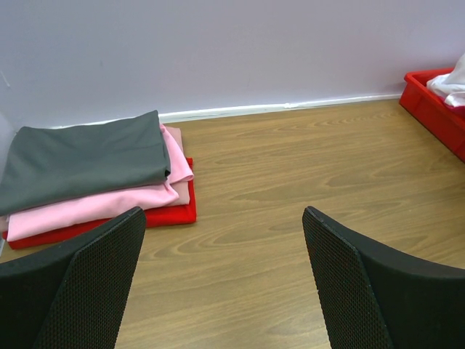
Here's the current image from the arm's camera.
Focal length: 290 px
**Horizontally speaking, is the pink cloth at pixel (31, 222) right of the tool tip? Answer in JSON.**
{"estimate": false}

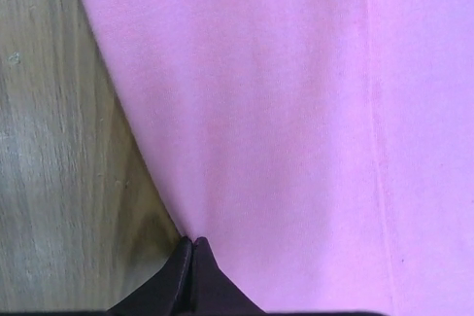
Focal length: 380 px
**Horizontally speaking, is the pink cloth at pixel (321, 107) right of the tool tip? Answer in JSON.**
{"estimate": true}

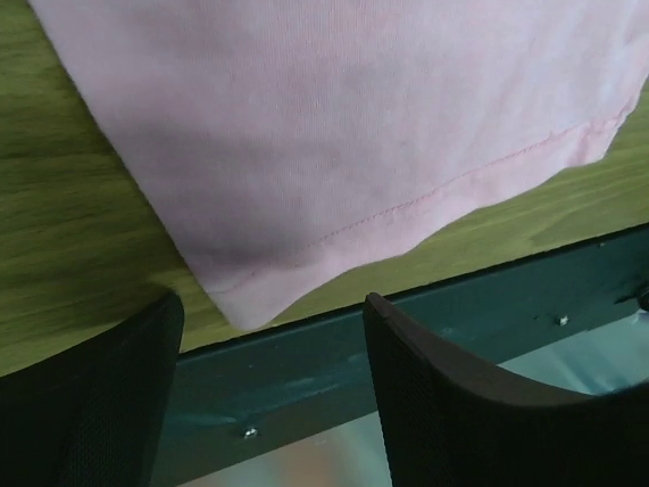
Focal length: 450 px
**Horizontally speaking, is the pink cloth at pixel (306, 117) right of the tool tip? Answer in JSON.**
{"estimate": true}

